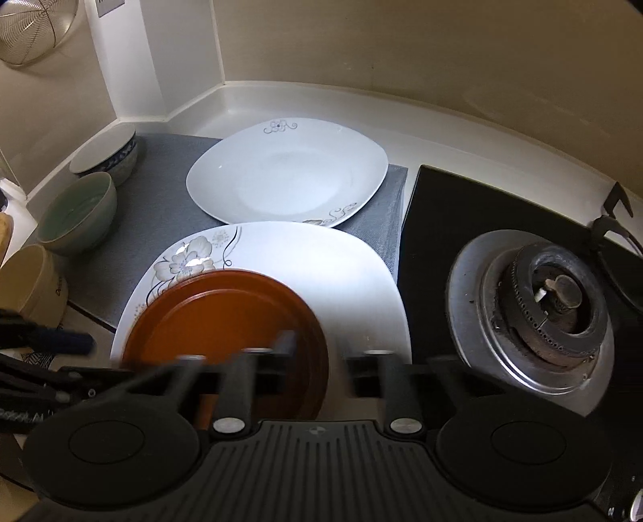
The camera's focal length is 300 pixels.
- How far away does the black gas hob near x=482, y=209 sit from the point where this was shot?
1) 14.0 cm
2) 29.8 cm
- 2) 29.8 cm
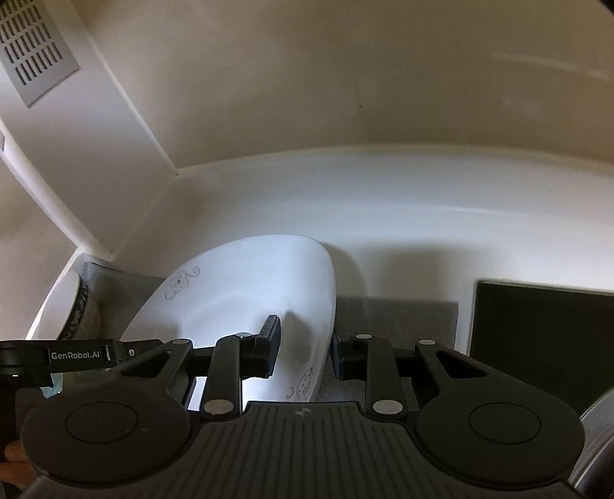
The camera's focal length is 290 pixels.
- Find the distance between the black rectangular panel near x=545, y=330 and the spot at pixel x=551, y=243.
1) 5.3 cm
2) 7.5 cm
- 2) 7.5 cm
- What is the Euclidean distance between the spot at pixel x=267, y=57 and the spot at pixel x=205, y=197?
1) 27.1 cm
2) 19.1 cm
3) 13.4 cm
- 2) 19.1 cm
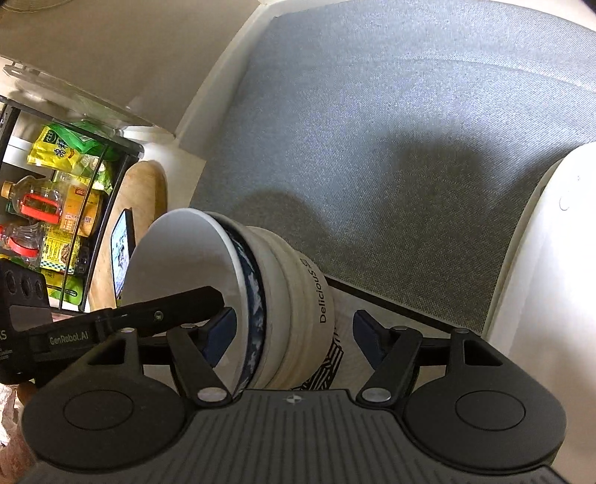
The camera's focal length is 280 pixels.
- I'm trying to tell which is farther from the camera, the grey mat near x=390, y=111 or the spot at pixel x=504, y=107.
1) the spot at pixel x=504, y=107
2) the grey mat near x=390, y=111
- 2) the grey mat near x=390, y=111
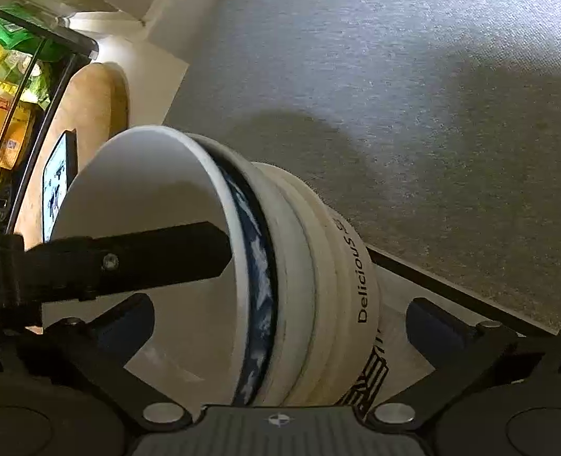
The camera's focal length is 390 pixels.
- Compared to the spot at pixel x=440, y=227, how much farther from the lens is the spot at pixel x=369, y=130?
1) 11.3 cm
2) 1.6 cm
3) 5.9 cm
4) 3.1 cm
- 4) 3.1 cm
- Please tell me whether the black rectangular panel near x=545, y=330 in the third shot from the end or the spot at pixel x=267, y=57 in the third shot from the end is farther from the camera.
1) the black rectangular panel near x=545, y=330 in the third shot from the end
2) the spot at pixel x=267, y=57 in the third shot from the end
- 2) the spot at pixel x=267, y=57 in the third shot from the end
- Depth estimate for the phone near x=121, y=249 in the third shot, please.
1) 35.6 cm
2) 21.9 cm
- 1) 35.6 cm
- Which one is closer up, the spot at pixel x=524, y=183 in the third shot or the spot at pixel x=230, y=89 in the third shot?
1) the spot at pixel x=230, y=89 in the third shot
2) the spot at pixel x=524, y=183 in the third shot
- 2) the spot at pixel x=524, y=183 in the third shot
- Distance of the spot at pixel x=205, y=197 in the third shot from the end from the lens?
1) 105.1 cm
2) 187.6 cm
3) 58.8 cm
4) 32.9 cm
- 4) 32.9 cm
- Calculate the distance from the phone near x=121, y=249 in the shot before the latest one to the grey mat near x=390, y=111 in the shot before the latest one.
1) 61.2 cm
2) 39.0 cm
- 2) 39.0 cm
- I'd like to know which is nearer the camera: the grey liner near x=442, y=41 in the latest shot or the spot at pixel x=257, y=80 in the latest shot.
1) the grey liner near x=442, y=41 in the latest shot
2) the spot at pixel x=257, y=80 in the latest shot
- 1) the grey liner near x=442, y=41 in the latest shot
